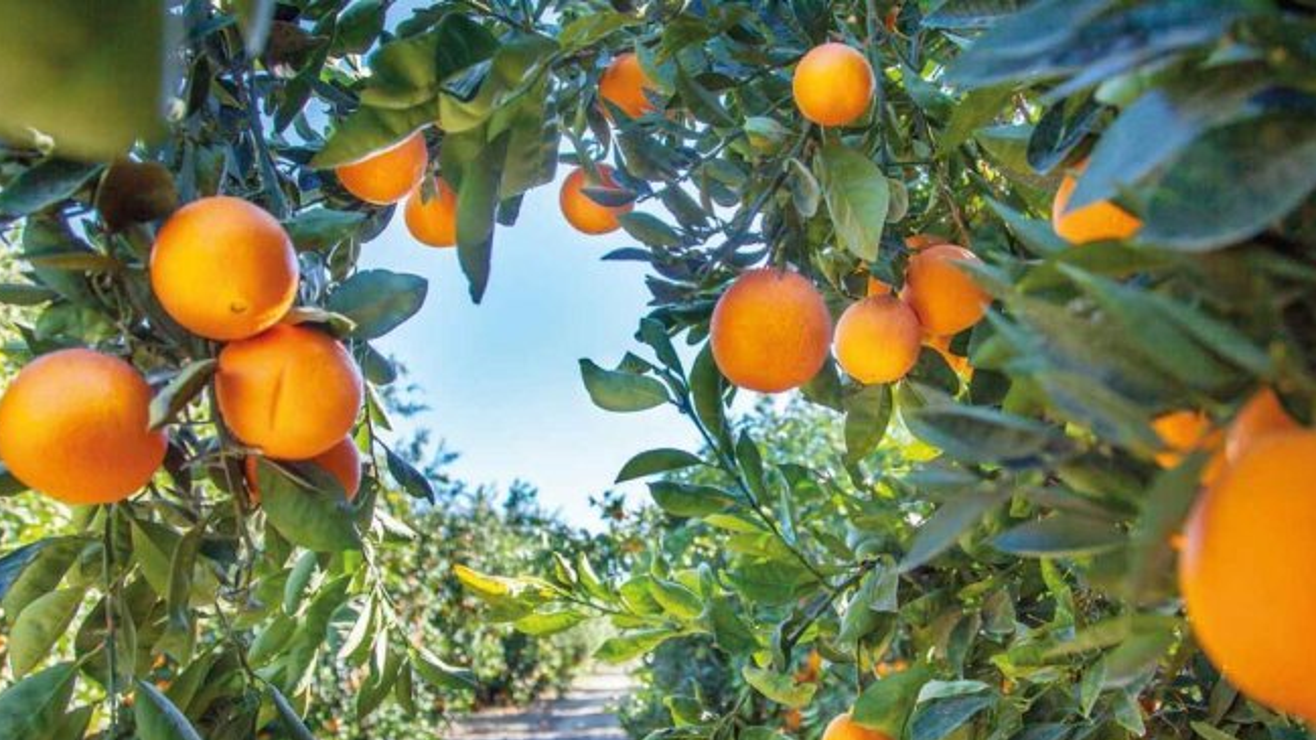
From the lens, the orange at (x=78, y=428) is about 0.639 metres away.
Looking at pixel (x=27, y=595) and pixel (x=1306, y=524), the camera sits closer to pixel (x=1306, y=524).
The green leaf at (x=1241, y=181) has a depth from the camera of 0.393 metres.
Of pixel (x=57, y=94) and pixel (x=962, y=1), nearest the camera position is pixel (x=57, y=94).
